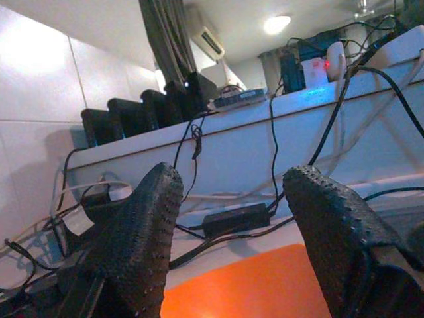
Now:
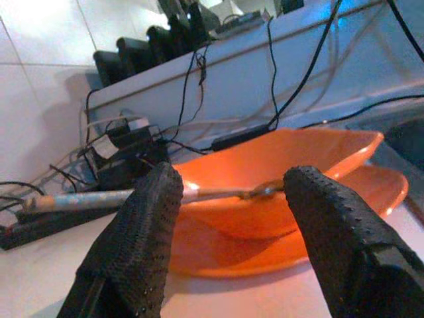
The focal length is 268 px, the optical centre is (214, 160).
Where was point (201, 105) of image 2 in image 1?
[193, 176]
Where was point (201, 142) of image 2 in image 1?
[190, 216]
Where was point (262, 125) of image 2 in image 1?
[260, 204]
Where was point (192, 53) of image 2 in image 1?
[188, 122]
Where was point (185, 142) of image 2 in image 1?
hidden
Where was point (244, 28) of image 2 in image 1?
[245, 104]
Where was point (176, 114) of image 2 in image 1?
hidden
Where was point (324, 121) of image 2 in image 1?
hidden
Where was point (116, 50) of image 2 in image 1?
[106, 110]
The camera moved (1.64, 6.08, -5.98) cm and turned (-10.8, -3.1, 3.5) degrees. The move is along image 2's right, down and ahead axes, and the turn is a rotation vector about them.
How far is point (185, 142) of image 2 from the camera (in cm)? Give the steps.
In image 1: hidden, so can't triangulate
Depth by eye ≈ 67.8 cm
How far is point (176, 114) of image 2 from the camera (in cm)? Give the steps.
In image 1: hidden, so can't triangulate
Depth by eye ≈ 66.9 cm
